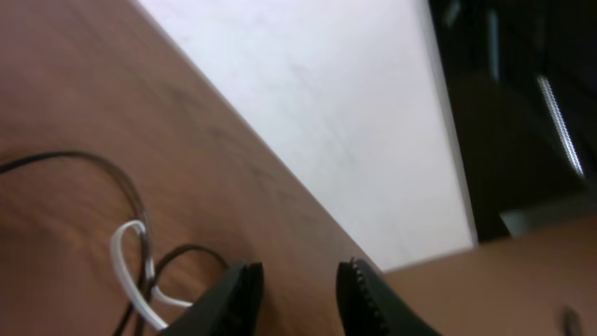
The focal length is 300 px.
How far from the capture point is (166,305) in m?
0.298

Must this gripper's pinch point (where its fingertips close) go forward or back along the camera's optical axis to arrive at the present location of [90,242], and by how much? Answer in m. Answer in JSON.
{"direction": "forward", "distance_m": 0.160}

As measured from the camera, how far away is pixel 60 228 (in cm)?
23.8

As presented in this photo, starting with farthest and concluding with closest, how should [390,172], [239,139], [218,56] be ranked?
[390,172] > [239,139] > [218,56]

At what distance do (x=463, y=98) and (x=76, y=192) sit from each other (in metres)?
0.691

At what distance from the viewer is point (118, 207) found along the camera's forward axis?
29.0cm

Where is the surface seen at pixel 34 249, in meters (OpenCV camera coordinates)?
(-0.194, 0.059, 0.218)

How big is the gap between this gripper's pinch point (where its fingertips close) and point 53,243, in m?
0.233

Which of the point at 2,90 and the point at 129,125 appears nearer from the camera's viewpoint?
the point at 2,90

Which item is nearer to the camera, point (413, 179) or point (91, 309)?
point (91, 309)

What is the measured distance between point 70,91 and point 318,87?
1.259ft

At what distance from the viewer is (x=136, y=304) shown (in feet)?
0.889

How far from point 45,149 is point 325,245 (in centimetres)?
62.2

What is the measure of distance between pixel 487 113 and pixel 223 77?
581 millimetres

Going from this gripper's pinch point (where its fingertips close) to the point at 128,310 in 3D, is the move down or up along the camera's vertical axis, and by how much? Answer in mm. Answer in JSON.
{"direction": "down", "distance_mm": 91}

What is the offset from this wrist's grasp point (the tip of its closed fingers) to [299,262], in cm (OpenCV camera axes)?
(-0.2, 15.3, 50.3)

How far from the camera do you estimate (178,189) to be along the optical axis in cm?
37.1

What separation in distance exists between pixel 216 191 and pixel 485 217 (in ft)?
3.137

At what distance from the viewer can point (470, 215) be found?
984mm

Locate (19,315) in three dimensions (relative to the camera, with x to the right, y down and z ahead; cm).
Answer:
(-18.6, 9.7, 19.8)

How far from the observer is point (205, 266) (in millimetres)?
366

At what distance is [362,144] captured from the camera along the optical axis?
684 millimetres

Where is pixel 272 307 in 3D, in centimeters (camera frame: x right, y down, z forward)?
(-4.3, 21.2, 46.1)

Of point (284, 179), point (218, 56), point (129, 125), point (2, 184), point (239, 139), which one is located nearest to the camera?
point (2, 184)

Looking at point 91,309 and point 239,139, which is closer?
point 91,309

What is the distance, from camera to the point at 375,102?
1.982 ft

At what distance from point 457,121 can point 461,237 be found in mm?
575
